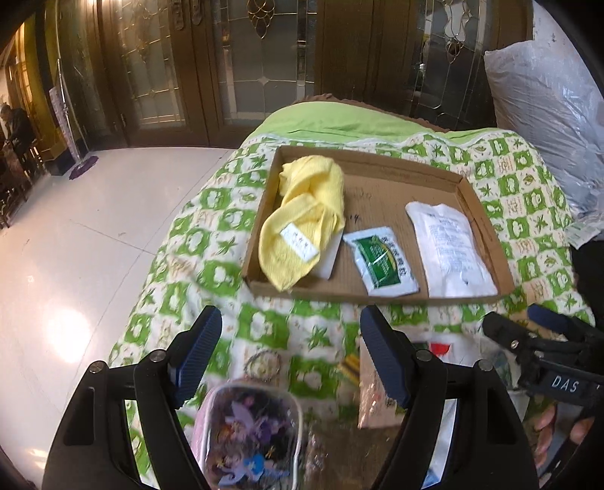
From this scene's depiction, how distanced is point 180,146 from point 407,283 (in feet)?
5.17

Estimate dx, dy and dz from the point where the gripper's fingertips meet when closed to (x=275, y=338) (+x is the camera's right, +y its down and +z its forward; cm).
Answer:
(-1.2, 4.2, 5.3)

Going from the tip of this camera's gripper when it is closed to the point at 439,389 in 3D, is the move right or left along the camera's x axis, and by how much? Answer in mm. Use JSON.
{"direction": "right", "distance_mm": 47}

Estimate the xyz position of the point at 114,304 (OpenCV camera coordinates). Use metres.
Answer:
(-0.639, 0.209, 0.648)

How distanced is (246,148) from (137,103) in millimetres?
1505

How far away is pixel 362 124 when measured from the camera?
14.99 inches

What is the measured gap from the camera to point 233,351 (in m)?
0.17

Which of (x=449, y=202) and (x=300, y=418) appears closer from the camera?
(x=300, y=418)

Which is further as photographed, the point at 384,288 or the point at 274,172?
the point at 274,172

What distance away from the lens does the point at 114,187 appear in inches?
43.08

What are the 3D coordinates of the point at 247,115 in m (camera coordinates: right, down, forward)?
(-0.231, -0.713, 1.100)

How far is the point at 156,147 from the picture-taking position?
1.36m

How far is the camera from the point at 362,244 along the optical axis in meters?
0.23

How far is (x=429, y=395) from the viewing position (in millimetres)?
50

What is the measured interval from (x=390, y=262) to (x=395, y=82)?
97.2 centimetres

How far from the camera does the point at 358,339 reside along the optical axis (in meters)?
0.19

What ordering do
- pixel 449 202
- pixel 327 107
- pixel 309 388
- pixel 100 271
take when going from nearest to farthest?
1. pixel 309 388
2. pixel 449 202
3. pixel 327 107
4. pixel 100 271

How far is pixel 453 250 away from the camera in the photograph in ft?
0.73

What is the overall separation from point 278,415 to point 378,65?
1126 millimetres

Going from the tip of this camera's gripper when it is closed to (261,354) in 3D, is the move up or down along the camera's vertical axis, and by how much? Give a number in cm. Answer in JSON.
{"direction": "down", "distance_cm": 5.4}

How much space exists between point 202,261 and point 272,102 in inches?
42.69

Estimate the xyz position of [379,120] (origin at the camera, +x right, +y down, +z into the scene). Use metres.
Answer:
(0.174, -0.249, 0.384)

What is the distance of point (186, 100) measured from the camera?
106.0 cm

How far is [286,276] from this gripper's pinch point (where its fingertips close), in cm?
5.3

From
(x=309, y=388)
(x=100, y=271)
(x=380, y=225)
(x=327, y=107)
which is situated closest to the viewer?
(x=309, y=388)

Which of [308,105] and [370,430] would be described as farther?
[308,105]

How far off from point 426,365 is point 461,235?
255mm
